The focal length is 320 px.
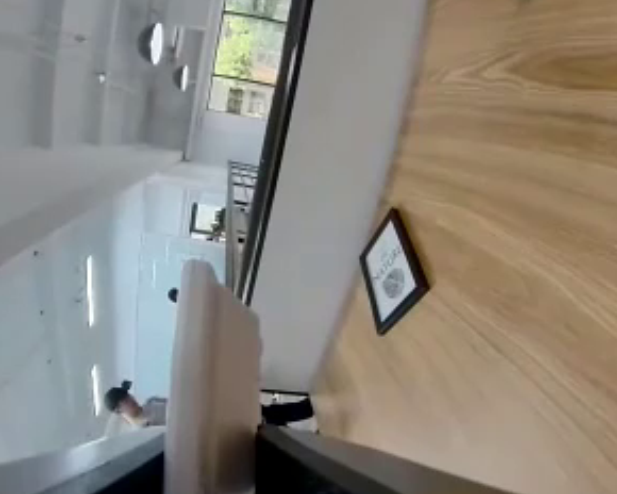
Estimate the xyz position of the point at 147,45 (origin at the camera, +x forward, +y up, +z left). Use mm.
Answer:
(3086, 2360, 1697)

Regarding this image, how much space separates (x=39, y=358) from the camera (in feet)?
11.527

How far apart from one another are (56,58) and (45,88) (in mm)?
428

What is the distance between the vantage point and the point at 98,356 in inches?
204.70

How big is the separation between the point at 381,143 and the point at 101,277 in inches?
222.90

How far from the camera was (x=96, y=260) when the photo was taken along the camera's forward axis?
4.741 m

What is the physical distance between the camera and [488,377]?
369 mm

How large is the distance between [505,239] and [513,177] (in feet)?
0.256

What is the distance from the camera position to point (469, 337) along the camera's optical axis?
417mm

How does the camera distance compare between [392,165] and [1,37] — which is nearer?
[392,165]

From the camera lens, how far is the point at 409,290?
1.802 ft

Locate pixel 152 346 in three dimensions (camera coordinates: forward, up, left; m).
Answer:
(5.352, -1.860, 2.891)

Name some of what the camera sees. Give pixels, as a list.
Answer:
- calculator (211, 392)

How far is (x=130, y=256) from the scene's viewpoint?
492.5 cm

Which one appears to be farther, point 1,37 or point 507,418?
point 1,37

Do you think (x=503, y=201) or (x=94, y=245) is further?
(x=94, y=245)

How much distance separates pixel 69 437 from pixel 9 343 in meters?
2.841

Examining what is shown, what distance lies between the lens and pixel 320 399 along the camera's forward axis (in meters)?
0.806
